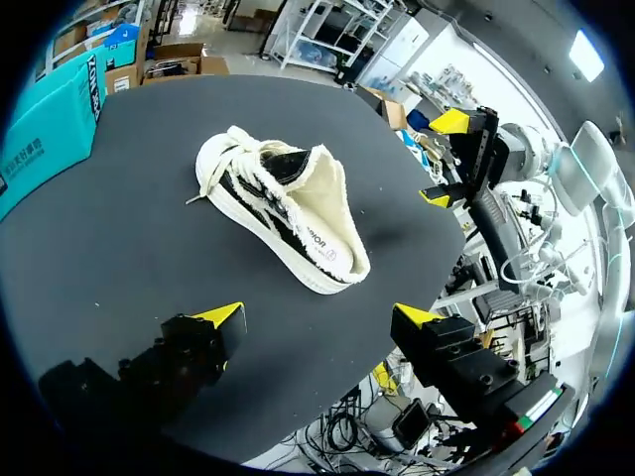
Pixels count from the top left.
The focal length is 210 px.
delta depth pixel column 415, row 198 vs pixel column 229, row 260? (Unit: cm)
Roughly 25.6 cm
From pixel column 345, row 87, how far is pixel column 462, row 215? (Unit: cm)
Roughly 151.2 cm
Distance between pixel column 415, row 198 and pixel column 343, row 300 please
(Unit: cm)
Roughly 34.2 cm
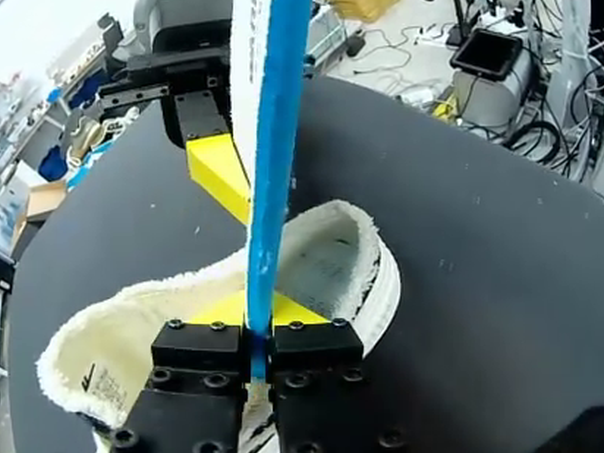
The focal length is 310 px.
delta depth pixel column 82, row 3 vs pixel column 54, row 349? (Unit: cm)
Roughly 245.0 cm
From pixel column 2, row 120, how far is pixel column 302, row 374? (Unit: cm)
Roughly 517.7 cm
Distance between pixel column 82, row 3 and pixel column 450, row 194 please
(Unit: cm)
Roughly 475.9 cm
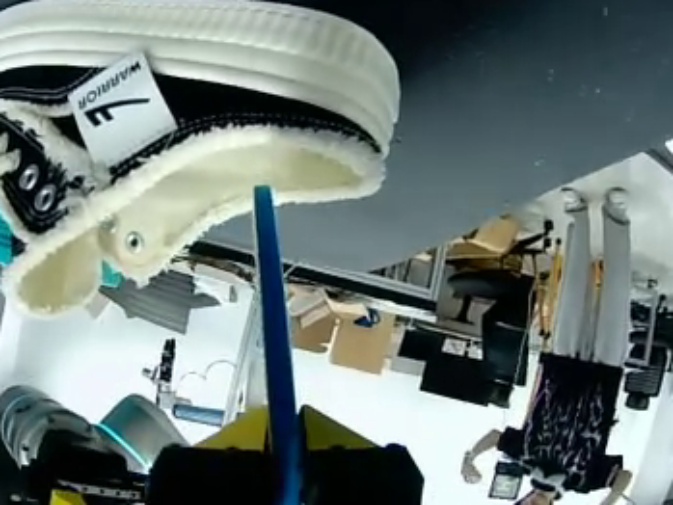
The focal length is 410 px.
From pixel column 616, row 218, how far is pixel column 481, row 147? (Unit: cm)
Roughly 189.6 cm
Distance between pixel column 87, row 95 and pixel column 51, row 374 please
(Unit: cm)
Roughly 415.7 cm
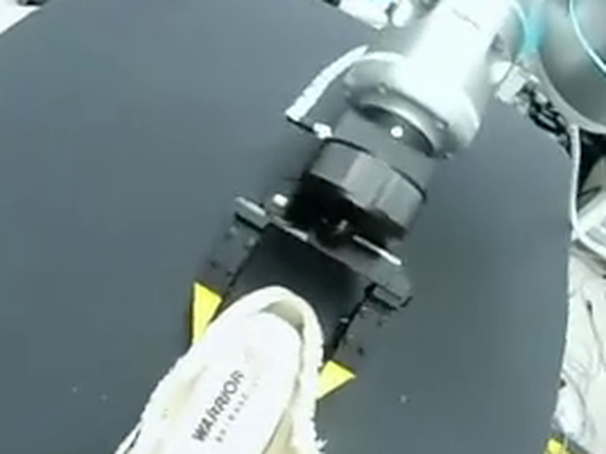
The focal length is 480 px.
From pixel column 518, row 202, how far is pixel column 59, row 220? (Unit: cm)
Roughly 45.2 cm
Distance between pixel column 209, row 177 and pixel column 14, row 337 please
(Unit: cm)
Roughly 20.1 cm
